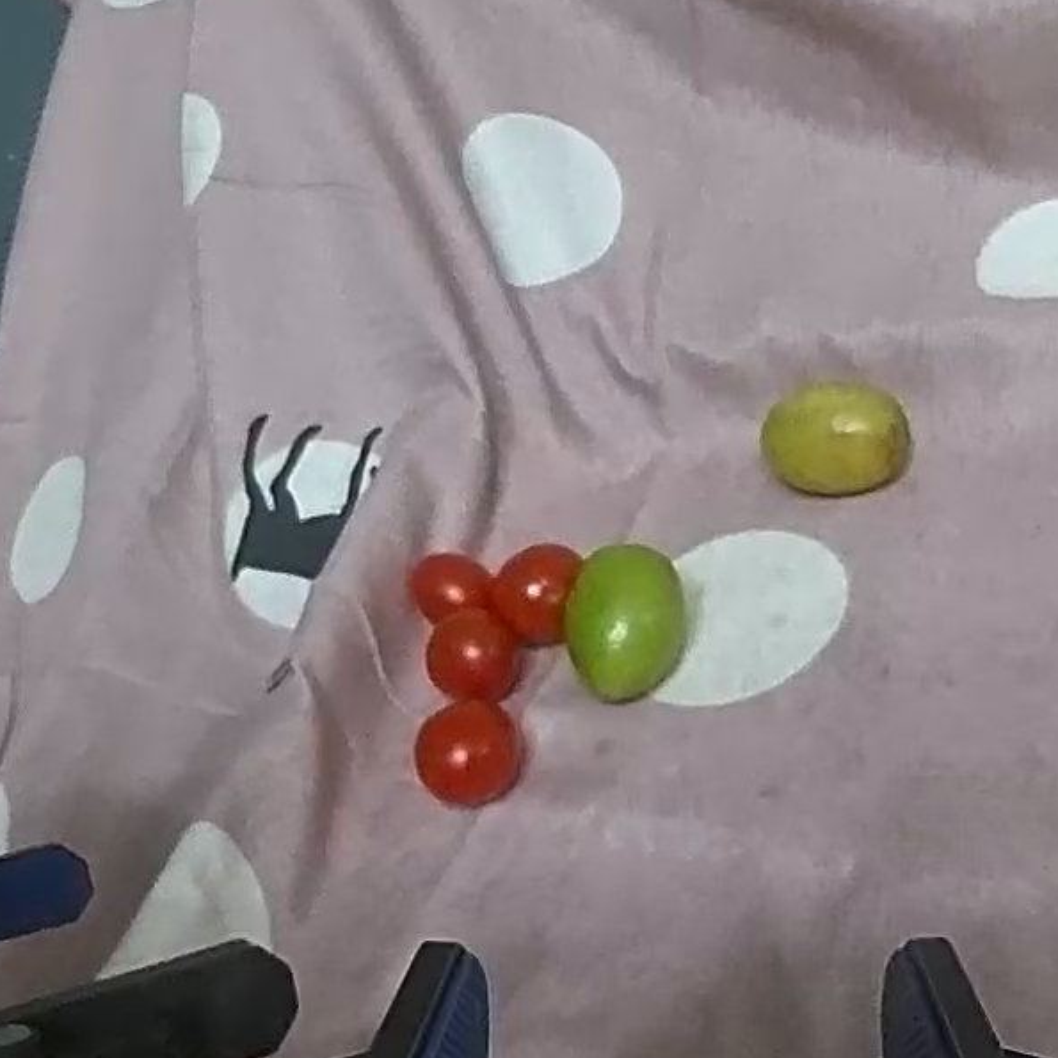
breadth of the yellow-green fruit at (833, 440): 2 inches.
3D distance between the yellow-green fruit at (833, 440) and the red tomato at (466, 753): 6 inches.
